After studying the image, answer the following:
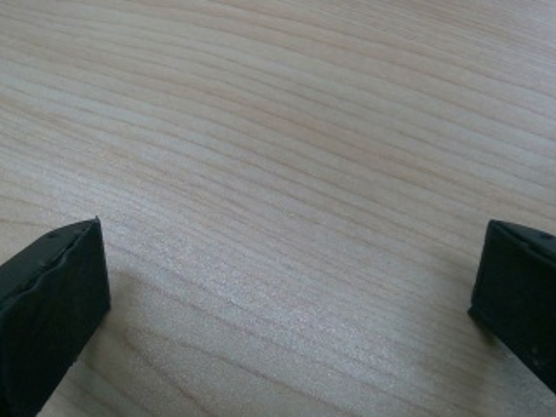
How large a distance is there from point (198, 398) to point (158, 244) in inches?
1.59

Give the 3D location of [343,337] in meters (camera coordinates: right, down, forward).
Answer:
(0.016, 0.032, 0.093)

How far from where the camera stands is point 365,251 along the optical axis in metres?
0.104

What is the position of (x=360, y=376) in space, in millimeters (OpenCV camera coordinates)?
(19, 39, 90)

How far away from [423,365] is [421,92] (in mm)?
87

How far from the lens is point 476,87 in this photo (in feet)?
0.433

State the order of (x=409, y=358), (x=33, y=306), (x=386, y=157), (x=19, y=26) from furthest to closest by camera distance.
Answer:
1. (x=19, y=26)
2. (x=386, y=157)
3. (x=409, y=358)
4. (x=33, y=306)

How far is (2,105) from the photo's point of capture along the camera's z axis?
4.75 inches

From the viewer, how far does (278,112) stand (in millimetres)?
124

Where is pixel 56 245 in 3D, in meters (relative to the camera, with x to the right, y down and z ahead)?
(-0.041, 0.007, 0.068)

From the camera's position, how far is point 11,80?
126 mm

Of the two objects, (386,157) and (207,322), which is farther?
(386,157)

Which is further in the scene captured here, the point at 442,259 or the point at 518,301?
the point at 442,259

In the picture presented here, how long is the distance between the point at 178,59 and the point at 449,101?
0.094 metres

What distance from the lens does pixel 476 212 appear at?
0.362ft

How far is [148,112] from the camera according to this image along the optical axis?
0.399 feet

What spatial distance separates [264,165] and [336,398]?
65mm

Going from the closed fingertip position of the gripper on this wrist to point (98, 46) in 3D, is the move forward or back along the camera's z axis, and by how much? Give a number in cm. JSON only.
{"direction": "forward", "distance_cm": 2.2}

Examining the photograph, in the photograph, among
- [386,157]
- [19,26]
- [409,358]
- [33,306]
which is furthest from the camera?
[19,26]

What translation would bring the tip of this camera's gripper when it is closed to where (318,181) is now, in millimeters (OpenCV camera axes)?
(10, -14, 0)

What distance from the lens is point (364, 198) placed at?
0.363 feet

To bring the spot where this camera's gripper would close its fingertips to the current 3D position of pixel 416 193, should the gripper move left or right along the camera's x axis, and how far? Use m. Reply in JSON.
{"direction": "right", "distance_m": 0.038}

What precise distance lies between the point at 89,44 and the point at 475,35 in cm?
14.3

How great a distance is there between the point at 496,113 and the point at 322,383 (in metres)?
0.102

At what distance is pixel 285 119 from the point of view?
0.123m

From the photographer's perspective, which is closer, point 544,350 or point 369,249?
point 544,350

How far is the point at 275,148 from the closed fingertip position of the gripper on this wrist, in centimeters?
2.6
